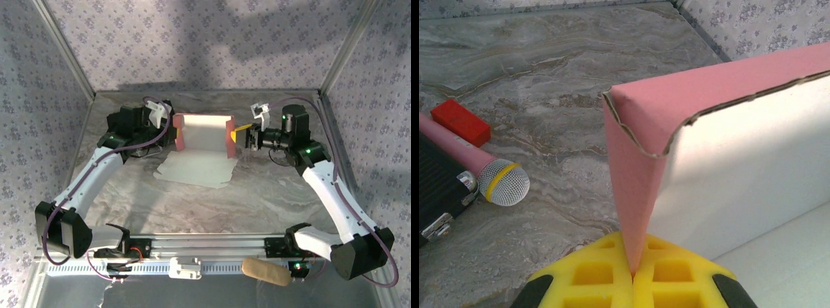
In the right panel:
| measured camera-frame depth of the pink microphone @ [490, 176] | 27.1 centimeters. |
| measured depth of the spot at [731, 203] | 13.1 centimeters. |
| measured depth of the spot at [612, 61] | 50.6 centimeters. |
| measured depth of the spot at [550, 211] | 32.5 centimeters. |
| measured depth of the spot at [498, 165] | 27.8 centimeters. |
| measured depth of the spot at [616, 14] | 59.1 centimeters. |
